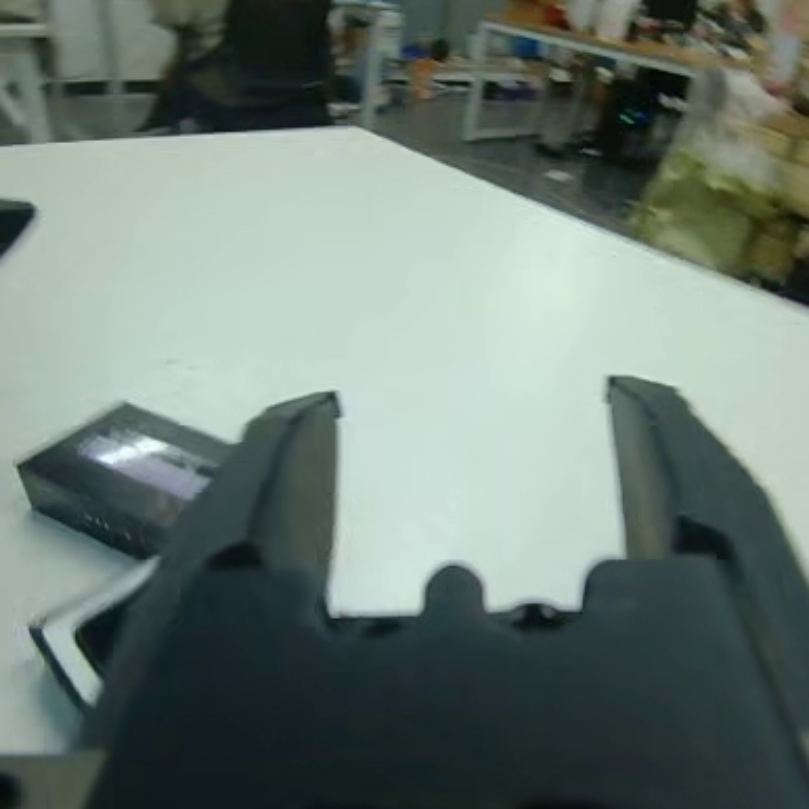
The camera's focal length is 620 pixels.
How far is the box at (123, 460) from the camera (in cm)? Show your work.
Physical size ≈ 5.8 cm
Endpoints: (89, 533), (146, 412)
Size in pixels = sqrt((146 - 89)^2 + (533 - 412)^2) = 134 px
Distance = focal length * physical size / size in pixels = 620 * 5.8 / 134 = 26.8 cm
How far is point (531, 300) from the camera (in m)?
0.496
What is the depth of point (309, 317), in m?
0.427
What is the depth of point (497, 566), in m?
0.269
